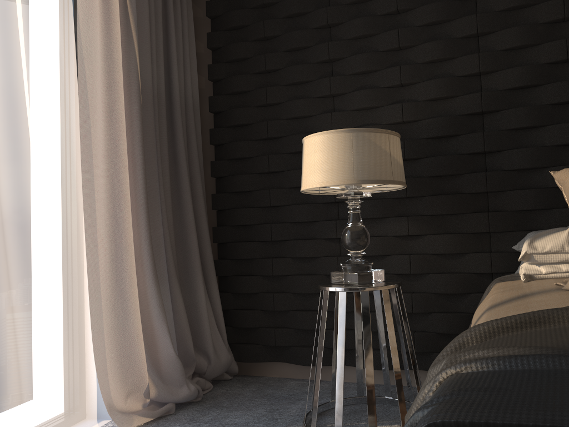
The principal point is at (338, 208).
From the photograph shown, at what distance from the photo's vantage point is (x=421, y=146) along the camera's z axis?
8.33 feet

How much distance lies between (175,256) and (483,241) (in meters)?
1.60

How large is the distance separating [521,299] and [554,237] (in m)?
0.51

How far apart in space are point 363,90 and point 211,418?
5.90 ft

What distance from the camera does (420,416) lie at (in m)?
0.68

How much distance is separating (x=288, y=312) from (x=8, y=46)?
180 centimetres

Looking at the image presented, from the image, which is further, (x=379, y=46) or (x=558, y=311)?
(x=379, y=46)

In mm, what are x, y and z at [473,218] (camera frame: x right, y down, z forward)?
(671, 50, 2434)

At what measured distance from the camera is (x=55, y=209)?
196 cm

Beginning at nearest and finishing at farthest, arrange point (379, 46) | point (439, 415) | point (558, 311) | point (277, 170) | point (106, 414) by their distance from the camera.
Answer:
point (439, 415) < point (558, 311) < point (106, 414) < point (379, 46) < point (277, 170)

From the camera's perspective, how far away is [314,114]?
2.76 metres

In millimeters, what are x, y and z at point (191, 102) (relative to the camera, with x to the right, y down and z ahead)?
(-877, -639, 2933)

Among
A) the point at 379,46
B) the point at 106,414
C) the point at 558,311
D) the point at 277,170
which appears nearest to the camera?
the point at 558,311

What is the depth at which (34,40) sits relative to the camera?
1.90 meters

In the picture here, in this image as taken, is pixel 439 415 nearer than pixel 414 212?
Yes

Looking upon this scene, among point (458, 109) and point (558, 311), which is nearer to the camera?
point (558, 311)

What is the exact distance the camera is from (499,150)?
2.42 m

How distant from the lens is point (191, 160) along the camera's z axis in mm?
2897

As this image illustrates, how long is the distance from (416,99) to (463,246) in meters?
0.80

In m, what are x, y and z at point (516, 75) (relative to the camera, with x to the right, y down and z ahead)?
(0.87, -0.65, 2.37)

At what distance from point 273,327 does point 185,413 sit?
0.68 meters

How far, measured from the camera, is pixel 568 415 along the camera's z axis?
1.85ft

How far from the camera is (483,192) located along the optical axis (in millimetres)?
2450
